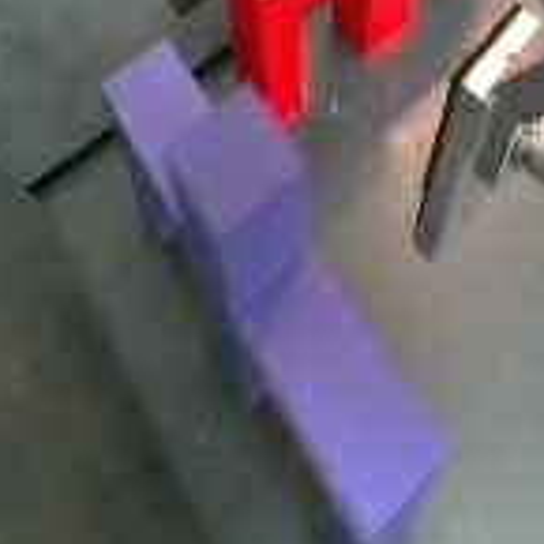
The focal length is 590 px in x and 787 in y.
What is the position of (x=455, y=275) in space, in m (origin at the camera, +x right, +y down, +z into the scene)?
(0.081, 0.001, 0.259)

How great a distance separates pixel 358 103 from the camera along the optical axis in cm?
29.8

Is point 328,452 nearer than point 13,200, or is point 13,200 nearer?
point 328,452

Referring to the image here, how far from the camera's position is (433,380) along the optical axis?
243 millimetres

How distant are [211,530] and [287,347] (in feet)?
0.258

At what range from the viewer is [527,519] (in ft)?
0.727

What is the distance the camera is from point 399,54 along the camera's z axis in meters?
0.309

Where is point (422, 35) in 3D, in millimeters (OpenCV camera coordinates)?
(82, -97, 313)

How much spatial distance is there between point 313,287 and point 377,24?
155 mm

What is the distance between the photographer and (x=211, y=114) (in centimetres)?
17.1

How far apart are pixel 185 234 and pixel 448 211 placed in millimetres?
93

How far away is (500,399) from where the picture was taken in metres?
0.238

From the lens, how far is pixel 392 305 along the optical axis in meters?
0.256

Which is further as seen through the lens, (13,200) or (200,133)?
(13,200)

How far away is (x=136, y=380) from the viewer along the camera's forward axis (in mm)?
251

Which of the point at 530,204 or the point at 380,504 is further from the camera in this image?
the point at 530,204

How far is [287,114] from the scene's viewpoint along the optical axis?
295mm

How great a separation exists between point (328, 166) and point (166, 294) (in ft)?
0.294

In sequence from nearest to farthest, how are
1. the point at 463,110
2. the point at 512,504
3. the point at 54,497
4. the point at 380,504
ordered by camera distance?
the point at 463,110, the point at 380,504, the point at 54,497, the point at 512,504

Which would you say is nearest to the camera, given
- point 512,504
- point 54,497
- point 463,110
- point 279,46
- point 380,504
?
point 463,110

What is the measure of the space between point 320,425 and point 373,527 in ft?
0.080

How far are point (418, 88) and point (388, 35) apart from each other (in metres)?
0.029

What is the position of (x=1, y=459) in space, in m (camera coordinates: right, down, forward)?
(-0.084, 0.044, 0.186)
